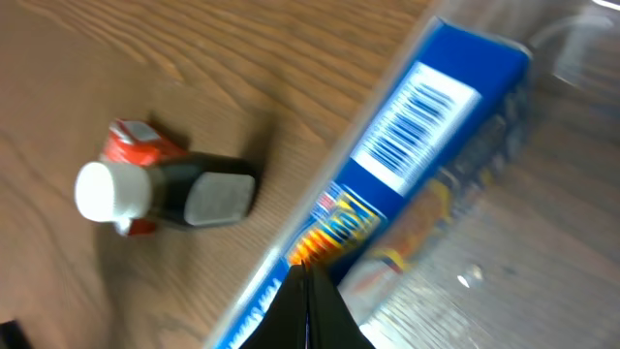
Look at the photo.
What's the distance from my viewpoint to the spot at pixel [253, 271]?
24.0 centimeters
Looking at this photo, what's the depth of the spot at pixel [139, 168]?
16.6 centimeters
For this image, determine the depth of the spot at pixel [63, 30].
40.5 centimeters
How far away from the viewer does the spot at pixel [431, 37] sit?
9.0 centimeters
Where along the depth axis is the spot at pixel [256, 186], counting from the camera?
24.4 centimeters
